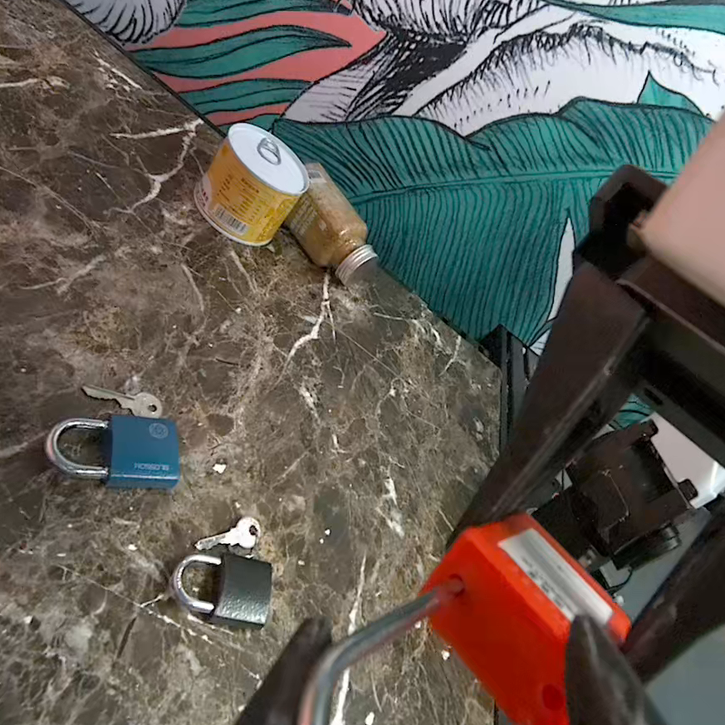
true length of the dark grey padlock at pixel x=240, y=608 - 2.0 inches
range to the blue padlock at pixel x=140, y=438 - 11.9 inches
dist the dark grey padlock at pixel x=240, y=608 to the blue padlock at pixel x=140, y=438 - 3.9 inches
